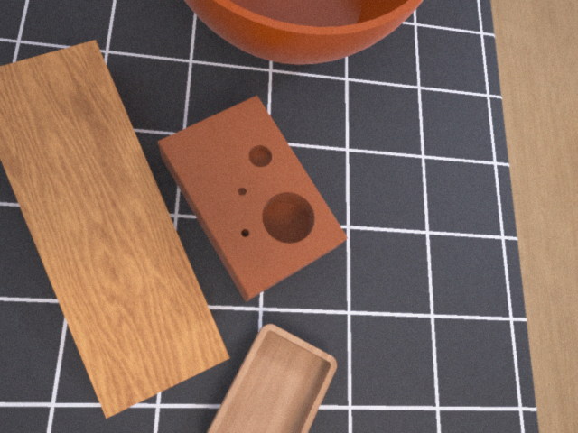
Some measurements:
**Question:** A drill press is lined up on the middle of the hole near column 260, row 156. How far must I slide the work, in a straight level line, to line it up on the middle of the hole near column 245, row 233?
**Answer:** around 0.046 m

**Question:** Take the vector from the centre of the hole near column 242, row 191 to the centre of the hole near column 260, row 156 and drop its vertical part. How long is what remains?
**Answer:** around 0.024 m

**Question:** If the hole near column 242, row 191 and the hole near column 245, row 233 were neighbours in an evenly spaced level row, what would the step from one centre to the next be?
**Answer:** around 0.024 m

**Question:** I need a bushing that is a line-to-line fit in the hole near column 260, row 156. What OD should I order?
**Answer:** around 0.013 m

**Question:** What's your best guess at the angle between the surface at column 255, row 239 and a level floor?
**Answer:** around 0 deg

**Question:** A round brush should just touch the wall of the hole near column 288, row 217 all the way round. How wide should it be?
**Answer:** around 0.030 m

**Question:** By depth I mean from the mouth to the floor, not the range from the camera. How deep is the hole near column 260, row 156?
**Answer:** around 0.008 m

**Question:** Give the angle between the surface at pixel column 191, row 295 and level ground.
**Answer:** around 8 deg

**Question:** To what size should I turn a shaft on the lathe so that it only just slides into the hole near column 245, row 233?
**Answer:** around 0.004 m

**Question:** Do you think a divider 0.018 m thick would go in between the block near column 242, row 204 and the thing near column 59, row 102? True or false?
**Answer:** false

